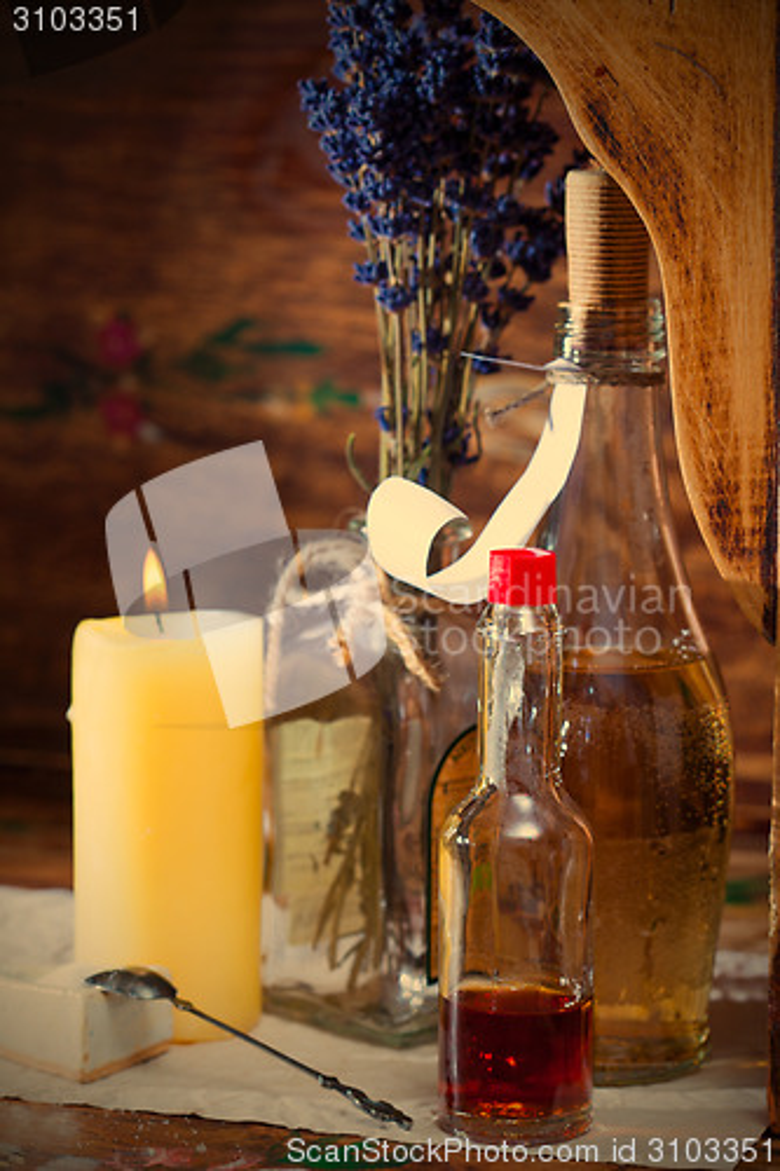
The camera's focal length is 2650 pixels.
1. Depth of the cork stopper from the viewer? Round it.
76 centimeters
2. What's the camera's distance to the glass bottle with cork at pixel (635, 668)? Round it.
78 centimeters
3. please estimate depth for the burning candle at pixel (169, 804)
Round it.
80 centimeters
4. What is the distance between the camera and the small bottle with red cap at pixel (518, 891)? Round it.
74 centimeters
5. What's the as-the-crow-flies distance from the bottle neck at pixel (619, 490) to the glass bottle with cork at pixel (635, 668)? Round it.
5 centimeters
6. Is distance camera to the metal spoon smaller than 40 centimeters? (yes/no)
no
